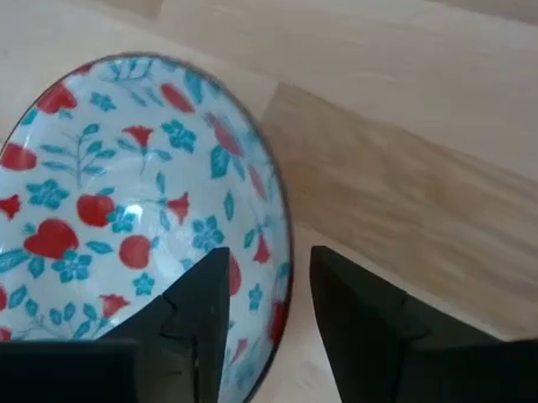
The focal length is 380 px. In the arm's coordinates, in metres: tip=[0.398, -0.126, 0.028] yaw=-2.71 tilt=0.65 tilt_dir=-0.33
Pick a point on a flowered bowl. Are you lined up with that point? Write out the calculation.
Flowered bowl: pixel (135, 185)
Spot straight below the gripper: (315, 258)
Error right in the picture ≈ -0.069 m
Error up in the picture ≈ 0.029 m
Picture right, in the arm's axes = (cos(yaw), sin(yaw)) = (cos(-2.71), sin(-2.71)) = (-0.908, -0.418)
Picture up, in the arm's axes = (-sin(yaw), cos(yaw)) = (0.418, -0.908)
Move = error right × picture right + error up × picture up = -0.069 × (-0.908, -0.418) + 0.029 × (0.418, -0.908) = (0.075, 0.003) m
Goal = tip + move = (0.398, -0.126) + (0.075, 0.003) = (0.473, -0.123) m
Length of the move = √(0.075² + 0.003²) = 0.075 m
Lined up (within 0.02 m)? 0.075 ≥ 0.02, so no
